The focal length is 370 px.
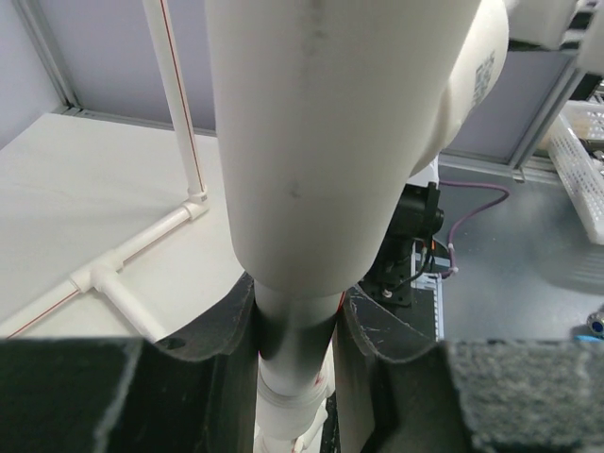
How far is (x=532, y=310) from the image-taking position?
0.545m

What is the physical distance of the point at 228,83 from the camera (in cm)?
6.6

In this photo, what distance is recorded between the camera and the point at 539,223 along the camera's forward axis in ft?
2.188

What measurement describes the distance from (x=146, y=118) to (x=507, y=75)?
789mm

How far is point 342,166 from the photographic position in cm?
7.1

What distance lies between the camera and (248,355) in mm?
94

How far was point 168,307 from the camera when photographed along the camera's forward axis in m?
0.517

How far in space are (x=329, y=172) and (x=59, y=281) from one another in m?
0.603

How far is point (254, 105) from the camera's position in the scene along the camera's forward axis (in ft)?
0.214

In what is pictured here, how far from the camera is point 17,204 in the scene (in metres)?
0.639

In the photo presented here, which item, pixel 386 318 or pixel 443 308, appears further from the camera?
pixel 443 308

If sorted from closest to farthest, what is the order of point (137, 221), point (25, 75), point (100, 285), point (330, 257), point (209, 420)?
1. point (209, 420)
2. point (330, 257)
3. point (100, 285)
4. point (137, 221)
5. point (25, 75)

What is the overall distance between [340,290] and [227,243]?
0.513 m

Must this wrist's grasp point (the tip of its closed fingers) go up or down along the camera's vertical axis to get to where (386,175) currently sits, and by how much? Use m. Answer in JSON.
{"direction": "up", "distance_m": 0.029}

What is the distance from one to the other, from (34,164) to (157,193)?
0.266 metres

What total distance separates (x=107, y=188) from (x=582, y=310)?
2.680 ft

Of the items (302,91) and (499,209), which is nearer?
(302,91)

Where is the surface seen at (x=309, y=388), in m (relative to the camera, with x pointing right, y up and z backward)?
(0.002, -0.066, -0.153)

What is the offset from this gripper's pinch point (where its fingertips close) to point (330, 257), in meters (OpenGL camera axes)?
(0.008, 0.011, 0.060)

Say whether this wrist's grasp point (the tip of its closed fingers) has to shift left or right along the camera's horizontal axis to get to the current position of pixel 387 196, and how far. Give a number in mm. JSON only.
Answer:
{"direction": "right", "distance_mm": 20}

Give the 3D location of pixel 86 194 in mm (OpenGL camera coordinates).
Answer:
(-396, 62, -662)

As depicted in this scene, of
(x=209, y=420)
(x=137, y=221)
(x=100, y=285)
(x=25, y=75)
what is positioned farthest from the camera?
(x=25, y=75)

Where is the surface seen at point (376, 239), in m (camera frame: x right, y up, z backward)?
(0.018, -0.003, -0.094)

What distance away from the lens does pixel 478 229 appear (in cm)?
64.9

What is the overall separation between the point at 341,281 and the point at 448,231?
1.950 ft

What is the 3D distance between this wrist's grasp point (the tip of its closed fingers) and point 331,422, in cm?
35.4

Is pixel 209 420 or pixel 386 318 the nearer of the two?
pixel 209 420
